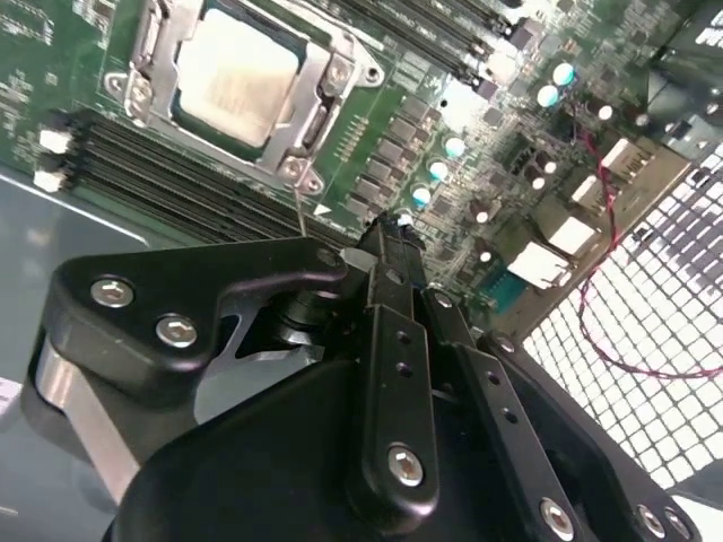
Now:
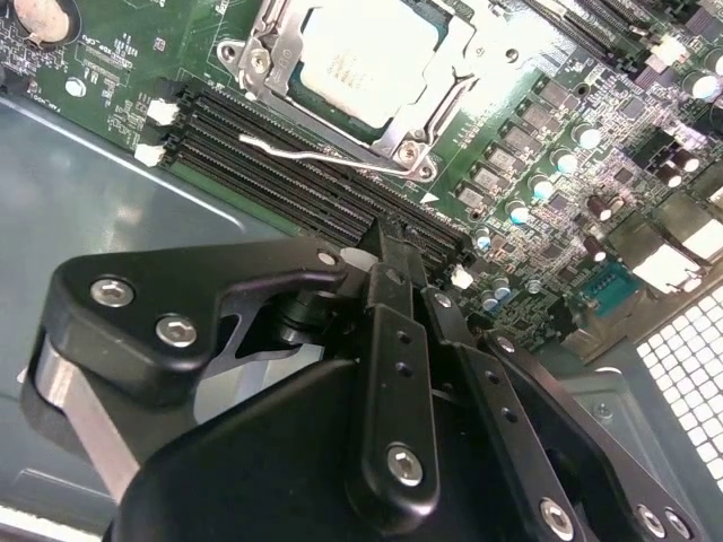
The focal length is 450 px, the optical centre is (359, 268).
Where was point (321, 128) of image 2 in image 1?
[207, 149]
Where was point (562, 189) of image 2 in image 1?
[443, 195]
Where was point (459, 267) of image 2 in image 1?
hidden
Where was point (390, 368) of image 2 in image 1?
on the gripper
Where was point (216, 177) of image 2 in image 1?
[120, 199]
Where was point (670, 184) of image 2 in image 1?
[535, 186]
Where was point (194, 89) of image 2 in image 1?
[85, 119]
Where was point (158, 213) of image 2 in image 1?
[65, 234]
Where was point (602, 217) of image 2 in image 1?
[479, 219]
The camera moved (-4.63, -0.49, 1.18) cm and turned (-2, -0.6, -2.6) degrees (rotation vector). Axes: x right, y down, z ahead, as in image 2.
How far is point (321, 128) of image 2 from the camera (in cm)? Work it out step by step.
In image 1: (207, 149)
Lens distortion: small
Corrected for the turn = (207, 149) rotated by (2, 0.6, 2.6) degrees = (217, 126)
Shift in x = 217 - 321 = -104 px
Pixels from centre = 217 - 359 = -142 px
Depth = (focal length × move right - pixels from centre × move ahead) / shift = (450 × (-4.63) - (-142) × 1.18) / (-104) = (-2083.5 - (-167.56)) / (-104) = -1915.94 / (-104) = 18.4 cm
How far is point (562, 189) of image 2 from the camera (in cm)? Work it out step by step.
In image 1: (443, 195)
Lens distortion: small
Corrected for the turn = (443, 195) rotated by (2, 0.6, 2.6) degrees = (452, 183)
Shift in x = 452 - 562 = -110 px
Pixels from centre = 452 - 359 = 93 px
Depth = (focal length × move right - pixels from centre × move ahead) / shift = (450 × (-4.63) - 93 × 1.18) / (-110) = (-2083.5 - 109.74) / (-110) = -2193.24 / (-110) = 19.9 cm
